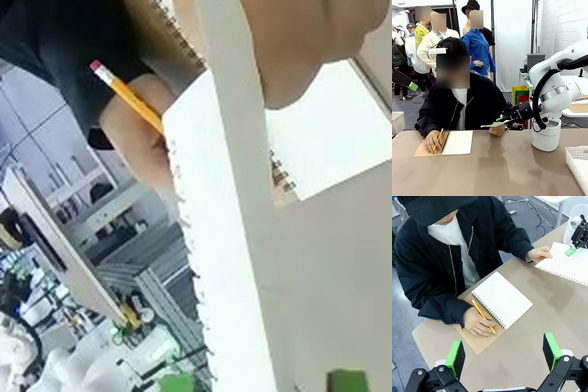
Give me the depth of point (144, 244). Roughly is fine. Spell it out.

two thousand four hundred ninety-eight millimetres

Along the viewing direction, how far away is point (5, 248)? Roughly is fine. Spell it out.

two thousand nine hundred fourteen millimetres

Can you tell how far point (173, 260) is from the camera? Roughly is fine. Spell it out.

two thousand three hundred forty-nine millimetres

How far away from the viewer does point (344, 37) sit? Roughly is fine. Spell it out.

one hundred sixty-nine millimetres

